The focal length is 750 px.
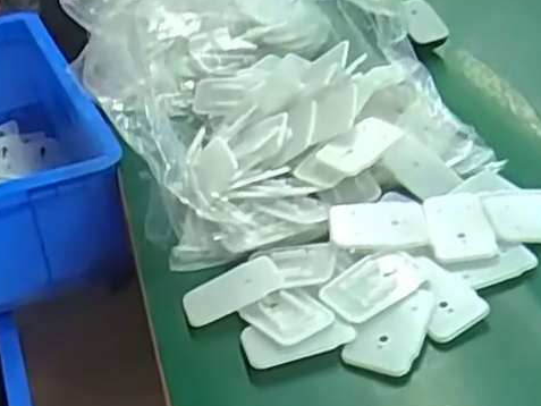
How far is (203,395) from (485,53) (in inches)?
43.74

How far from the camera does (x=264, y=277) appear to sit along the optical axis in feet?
1.685

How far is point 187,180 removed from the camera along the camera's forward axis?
1.831 ft

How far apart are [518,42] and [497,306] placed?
0.963 metres

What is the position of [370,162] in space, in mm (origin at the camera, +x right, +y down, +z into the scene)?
(74, -30, 561)

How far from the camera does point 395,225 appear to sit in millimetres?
525

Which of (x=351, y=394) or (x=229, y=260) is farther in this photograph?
(x=229, y=260)

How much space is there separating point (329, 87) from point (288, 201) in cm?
11.6

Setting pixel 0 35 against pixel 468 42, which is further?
pixel 468 42

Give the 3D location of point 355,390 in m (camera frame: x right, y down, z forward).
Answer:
(0.050, 0.111, 0.445)

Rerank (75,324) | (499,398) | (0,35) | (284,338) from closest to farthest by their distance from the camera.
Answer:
(499,398) < (284,338) < (0,35) < (75,324)

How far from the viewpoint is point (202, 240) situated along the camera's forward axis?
538mm

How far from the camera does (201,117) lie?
0.692 metres

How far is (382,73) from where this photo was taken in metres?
0.625

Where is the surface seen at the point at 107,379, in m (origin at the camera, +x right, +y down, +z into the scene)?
(-0.295, 0.319, 1.359)

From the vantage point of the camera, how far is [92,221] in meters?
0.687

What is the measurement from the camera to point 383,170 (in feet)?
1.834

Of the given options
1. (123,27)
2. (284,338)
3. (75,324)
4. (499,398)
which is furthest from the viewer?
(75,324)

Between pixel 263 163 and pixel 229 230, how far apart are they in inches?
2.67

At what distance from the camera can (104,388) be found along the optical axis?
135.1cm

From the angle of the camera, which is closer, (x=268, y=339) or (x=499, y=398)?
(x=499, y=398)

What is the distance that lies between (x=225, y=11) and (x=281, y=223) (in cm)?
28.2

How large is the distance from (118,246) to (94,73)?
6.54 inches
